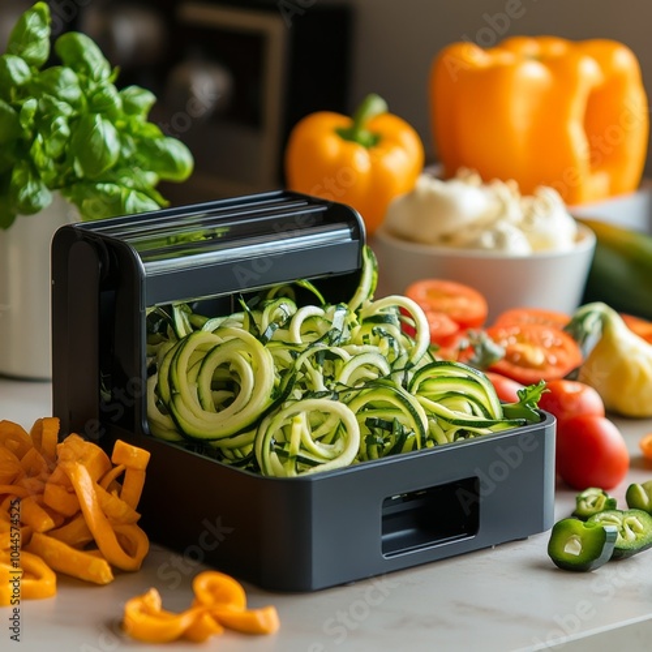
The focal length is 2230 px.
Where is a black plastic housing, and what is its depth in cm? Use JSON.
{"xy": [236, 497], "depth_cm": 88.6}
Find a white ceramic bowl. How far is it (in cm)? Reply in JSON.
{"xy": [489, 271], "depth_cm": 125.0}
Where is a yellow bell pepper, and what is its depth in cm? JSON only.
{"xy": [355, 158], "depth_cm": 141.1}
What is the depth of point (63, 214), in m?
1.124
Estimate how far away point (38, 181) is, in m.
1.104
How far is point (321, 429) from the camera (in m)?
0.897
